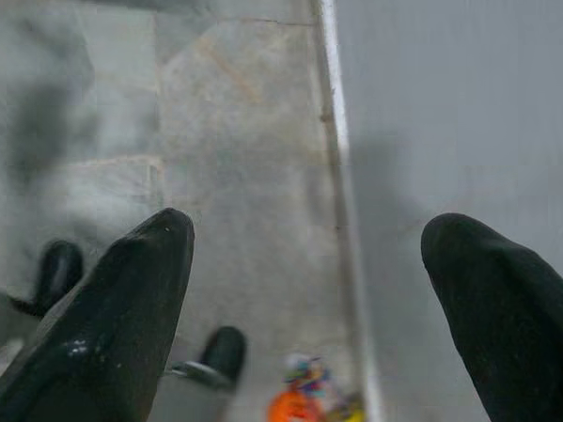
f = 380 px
I want to know how far the surface at column 212, row 113 is from the camera. Measure in millimeters. Roughly is fine. Say it as you would aloud. Answer: Six hundred seventy-five millimetres.
For this image, determine the depth of the surface at column 119, row 34. Measure in millimeters. Roughly is fine. Say it as you would aloud. Answer: Six hundred eighty-eight millimetres.
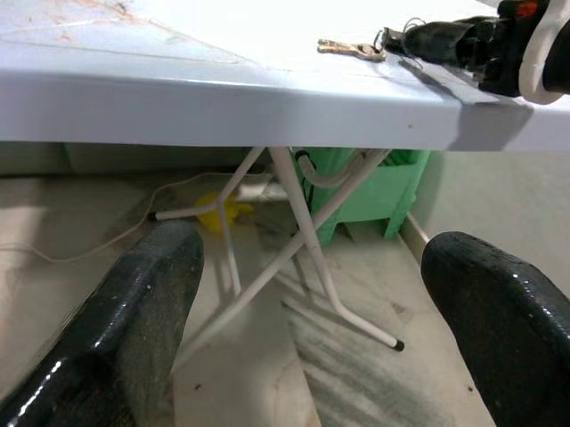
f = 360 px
I want to know how far the surface at column 226, row 406 is from the camera. Measure in millimeters. Roughly is fine. Say it as you would aloud. Answer: Seven hundred sixty-three millimetres.
For this image, determine the depth of the surface at column 132, row 72. Measure in millimeters. Roughly is fine. Say it as you would aloud. Answer: Two hundred one millimetres.
